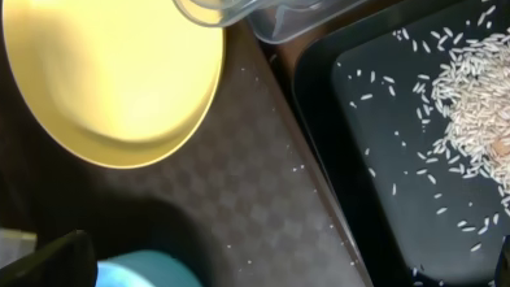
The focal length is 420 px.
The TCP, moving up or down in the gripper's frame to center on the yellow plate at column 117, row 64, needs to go 2.1 cm down.
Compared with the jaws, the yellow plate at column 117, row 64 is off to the left.
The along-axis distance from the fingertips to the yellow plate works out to 22.0 cm.
